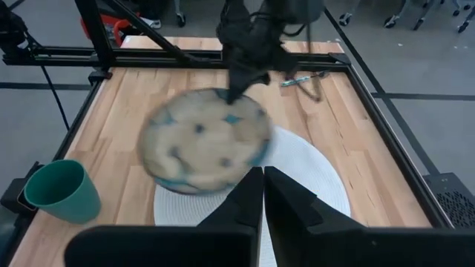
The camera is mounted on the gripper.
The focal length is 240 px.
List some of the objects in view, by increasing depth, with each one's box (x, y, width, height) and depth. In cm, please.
green cup: [24, 159, 77, 65]; 40.1 cm
white round placemat: [154, 126, 196, 141]; 54.0 cm
black perforated box: [424, 173, 51, 55]; 73.4 cm

